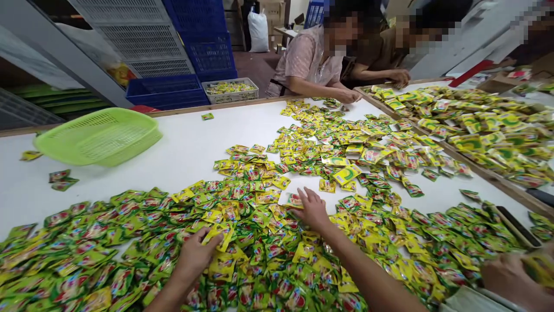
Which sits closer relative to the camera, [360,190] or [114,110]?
[360,190]

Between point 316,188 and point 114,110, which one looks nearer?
point 316,188

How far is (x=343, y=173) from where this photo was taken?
0.52 metres

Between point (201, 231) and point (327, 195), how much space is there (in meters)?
0.41

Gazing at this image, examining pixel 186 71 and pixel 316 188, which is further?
pixel 186 71

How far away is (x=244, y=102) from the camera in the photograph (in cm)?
78.4

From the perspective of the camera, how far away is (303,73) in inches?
27.21

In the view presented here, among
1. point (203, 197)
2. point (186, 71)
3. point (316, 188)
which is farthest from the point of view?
point (186, 71)

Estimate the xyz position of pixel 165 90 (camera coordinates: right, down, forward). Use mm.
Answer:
(-1193, -981, 1512)

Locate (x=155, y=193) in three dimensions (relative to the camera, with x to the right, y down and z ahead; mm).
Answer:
(-412, 172, 478)

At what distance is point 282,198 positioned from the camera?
476mm

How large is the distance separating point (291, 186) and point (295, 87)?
25.73 inches

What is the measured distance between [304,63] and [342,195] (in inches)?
32.01

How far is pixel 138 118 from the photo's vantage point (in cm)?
62.5

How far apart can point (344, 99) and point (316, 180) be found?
57.0 cm

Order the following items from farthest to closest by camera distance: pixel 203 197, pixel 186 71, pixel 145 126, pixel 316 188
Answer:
1. pixel 186 71
2. pixel 145 126
3. pixel 316 188
4. pixel 203 197

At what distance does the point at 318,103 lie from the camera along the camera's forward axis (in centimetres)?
87.0

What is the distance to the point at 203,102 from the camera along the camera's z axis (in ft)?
4.93

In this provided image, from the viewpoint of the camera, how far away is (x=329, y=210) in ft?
1.55

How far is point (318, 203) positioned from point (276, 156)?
29.4 cm

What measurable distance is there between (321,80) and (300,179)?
83.2 cm

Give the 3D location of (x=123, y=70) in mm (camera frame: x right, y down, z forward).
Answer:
(-1389, -1070, 1267)

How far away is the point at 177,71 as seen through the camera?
4.603 ft
